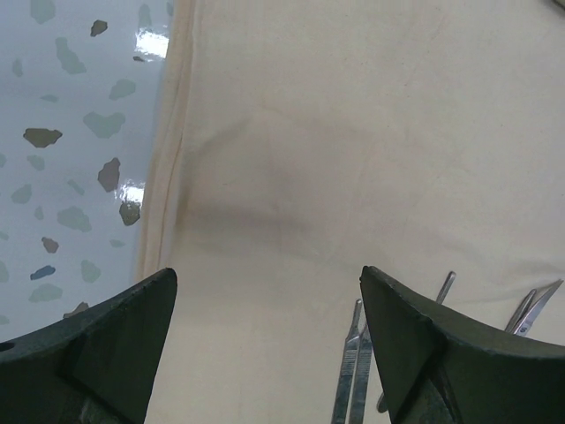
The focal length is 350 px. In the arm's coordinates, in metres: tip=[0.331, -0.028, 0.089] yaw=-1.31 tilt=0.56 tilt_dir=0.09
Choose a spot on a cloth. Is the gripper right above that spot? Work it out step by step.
Cloth: pixel (383, 134)
Going straight down, the gripper lands at: (261, 219)
Error right in the picture ≈ 0.075 m
Error up in the picture ≈ 0.053 m
Picture right, in the arm's axes = (cos(yaw), sin(yaw)) = (cos(-1.31), sin(-1.31)) = (0.258, -0.966)
Picture up, in the arm's axes = (-sin(yaw), cos(yaw)) = (0.966, 0.258)
Move = error right × picture right + error up × picture up = 0.075 × (0.258, -0.966) + 0.053 × (0.966, 0.258) = (0.071, -0.059) m
Target = tip + move = (0.331, -0.028) + (0.071, -0.059) = (0.402, -0.087) m
Length of the move = √(0.071² + (-0.059)²) = 0.092 m
Lined up (within 0.02 m)? 0.092 ≥ 0.02, so no
